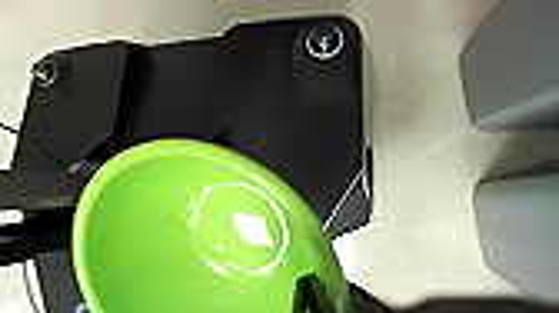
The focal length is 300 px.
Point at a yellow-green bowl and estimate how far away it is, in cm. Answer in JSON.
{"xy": [201, 238], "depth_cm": 16.9}
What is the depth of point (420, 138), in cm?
68.0
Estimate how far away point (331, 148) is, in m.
0.42
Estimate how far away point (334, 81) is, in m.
0.44
